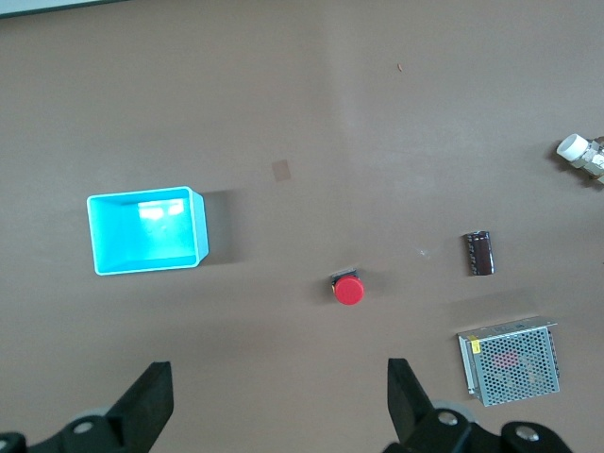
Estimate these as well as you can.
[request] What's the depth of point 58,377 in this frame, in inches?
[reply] Around 22.7 in.
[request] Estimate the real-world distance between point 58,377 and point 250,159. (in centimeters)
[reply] Around 46.2 cm.
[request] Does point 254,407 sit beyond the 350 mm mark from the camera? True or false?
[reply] True.
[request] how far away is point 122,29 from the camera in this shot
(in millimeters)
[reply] Around 547 mm.
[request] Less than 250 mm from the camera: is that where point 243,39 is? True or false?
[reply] False.
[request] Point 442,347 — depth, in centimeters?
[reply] Around 55.7 cm.
